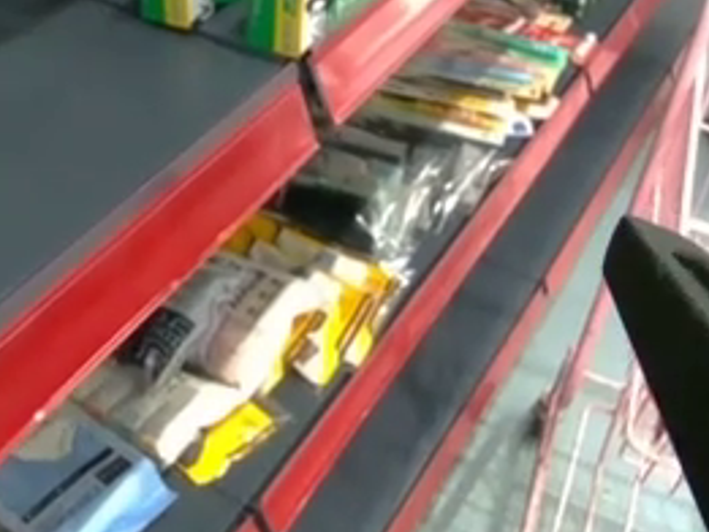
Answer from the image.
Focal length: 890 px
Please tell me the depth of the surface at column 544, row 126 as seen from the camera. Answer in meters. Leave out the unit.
1.176
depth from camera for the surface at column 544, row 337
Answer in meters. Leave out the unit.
1.580
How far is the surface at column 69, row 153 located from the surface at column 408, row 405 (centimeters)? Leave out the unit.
97.5
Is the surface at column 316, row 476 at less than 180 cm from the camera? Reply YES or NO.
YES
